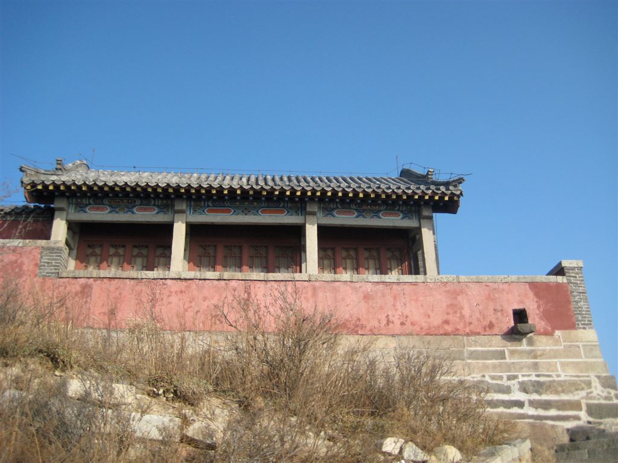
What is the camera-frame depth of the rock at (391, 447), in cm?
704.3
